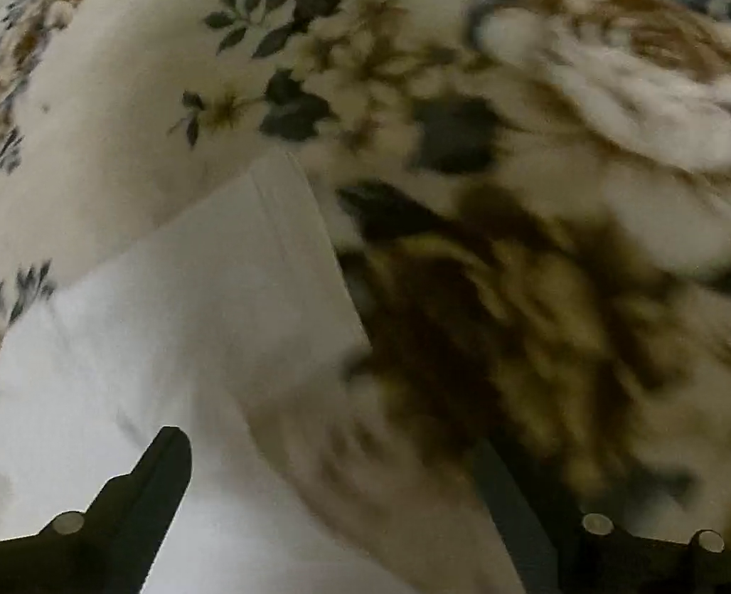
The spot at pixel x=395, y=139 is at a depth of 12.3 cm.
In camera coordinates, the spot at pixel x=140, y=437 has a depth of 13.1 cm.
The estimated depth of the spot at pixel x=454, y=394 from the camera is 11.6 cm.
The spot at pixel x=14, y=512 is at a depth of 14.3 cm.
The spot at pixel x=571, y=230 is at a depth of 11.3 cm.
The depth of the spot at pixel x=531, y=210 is 11.5 cm.
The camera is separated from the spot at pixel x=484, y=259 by 11.7 cm.
